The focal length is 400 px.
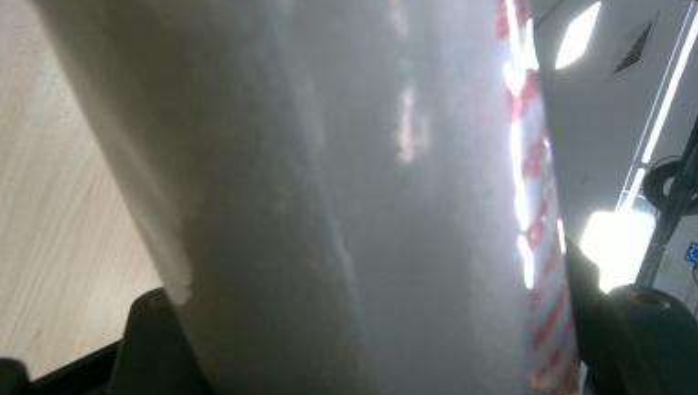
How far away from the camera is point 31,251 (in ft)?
0.732

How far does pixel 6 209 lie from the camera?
19.6 centimetres

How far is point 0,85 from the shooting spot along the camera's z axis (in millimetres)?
170

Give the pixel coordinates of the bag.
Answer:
(340,207)

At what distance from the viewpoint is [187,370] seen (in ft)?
0.199

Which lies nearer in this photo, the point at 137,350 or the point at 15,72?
the point at 137,350

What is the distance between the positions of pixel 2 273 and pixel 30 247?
18mm

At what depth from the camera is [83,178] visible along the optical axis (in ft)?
0.803

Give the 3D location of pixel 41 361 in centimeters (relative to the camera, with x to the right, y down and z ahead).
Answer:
(-21.4, 11.4, 27.1)

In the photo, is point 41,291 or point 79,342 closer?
point 41,291

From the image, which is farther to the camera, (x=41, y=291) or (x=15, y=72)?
(x=41, y=291)

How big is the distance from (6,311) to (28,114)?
0.118 metres

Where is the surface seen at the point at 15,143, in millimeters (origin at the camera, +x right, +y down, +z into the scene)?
(-160, -26, 187)

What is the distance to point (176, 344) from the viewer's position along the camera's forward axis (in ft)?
0.212

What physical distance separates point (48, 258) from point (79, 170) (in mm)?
58

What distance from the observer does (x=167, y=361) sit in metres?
0.062

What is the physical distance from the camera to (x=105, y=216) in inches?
11.15
